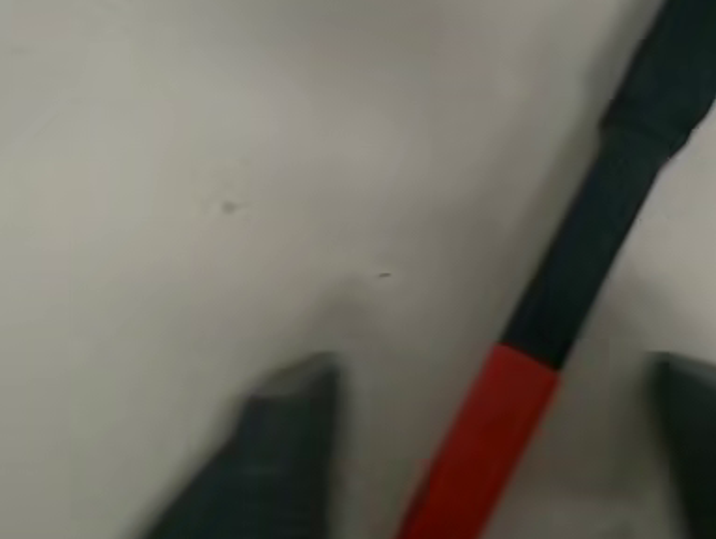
Operator: Depth of point 344,517 from the viewer in cm?
Robot: 10.2 centimeters.
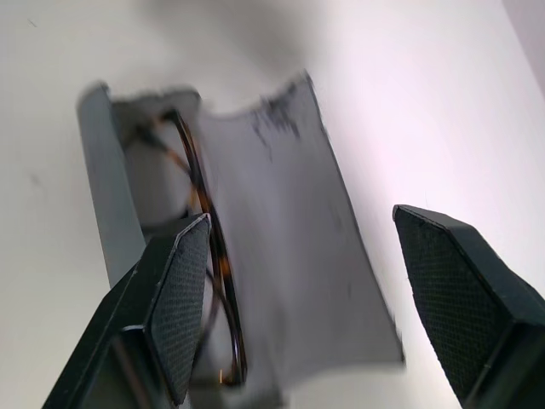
Operator: Depth of point 485,289 from the viewer in cm?
Robot: 6.1 centimeters.
